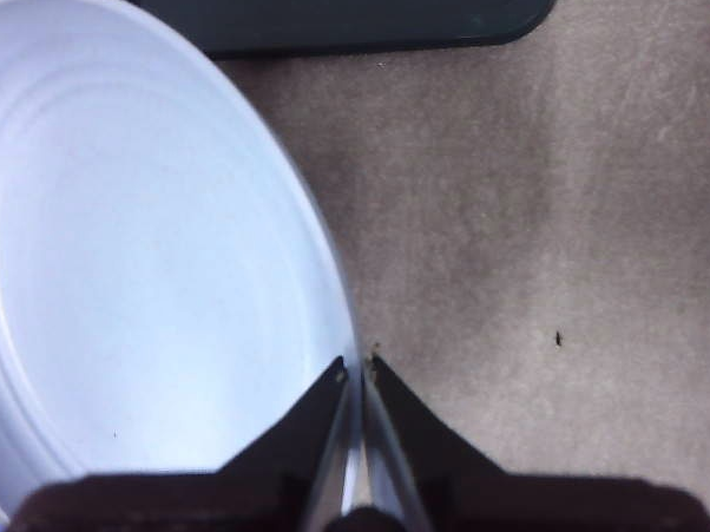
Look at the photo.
> Depth ordering question: the point at 324,74 in front of the plate at 149,257 relative to the camera?
[A] No [B] Yes
A
> Depth ordering question: the point at 92,71 in front of the point at 65,474 relative to the camera?
[A] No [B] Yes
B
> How far off is the point at 435,139 from whoever took this picture?
[A] 430 mm [B] 133 mm [C] 239 mm [D] 773 mm
C
